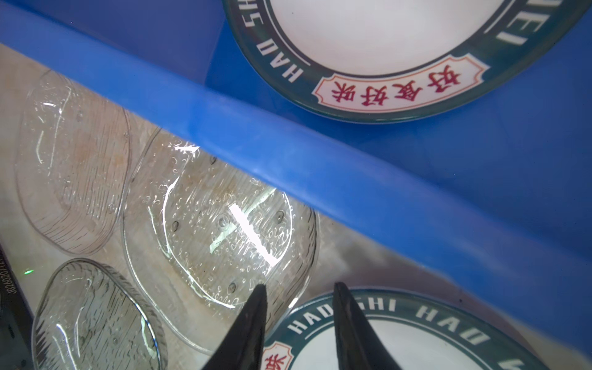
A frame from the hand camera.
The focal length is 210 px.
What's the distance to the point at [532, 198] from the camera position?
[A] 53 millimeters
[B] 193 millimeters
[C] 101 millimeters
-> C
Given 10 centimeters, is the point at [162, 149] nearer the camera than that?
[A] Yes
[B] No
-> B
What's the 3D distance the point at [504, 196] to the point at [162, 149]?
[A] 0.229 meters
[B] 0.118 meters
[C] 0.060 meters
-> A
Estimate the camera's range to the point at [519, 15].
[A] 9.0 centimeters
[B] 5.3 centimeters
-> A
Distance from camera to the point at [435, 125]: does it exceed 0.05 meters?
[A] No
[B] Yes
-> B
